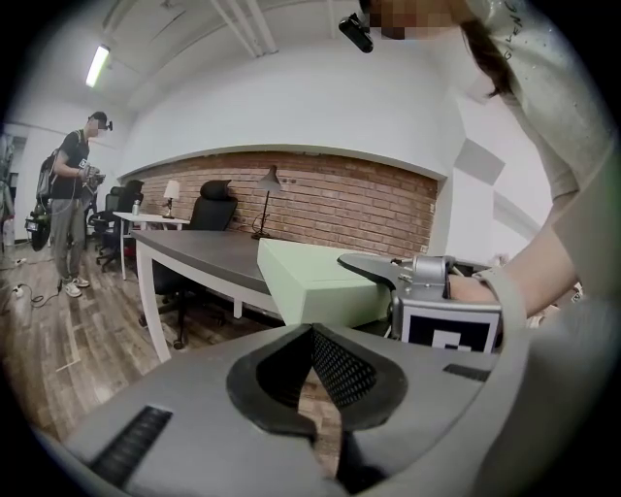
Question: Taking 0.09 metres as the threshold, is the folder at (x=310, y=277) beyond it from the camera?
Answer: Yes.

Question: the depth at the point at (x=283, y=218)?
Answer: Approx. 1.072 metres.

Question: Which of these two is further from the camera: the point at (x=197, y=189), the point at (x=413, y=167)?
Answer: The point at (x=197, y=189).

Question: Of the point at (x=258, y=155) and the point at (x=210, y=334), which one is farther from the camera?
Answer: The point at (x=258, y=155).

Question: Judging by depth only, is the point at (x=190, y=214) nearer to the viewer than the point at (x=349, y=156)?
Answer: No.

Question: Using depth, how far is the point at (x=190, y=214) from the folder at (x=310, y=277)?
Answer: Approx. 1.705 metres.

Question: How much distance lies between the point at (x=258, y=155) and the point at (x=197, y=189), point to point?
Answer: Approx. 0.746 metres.

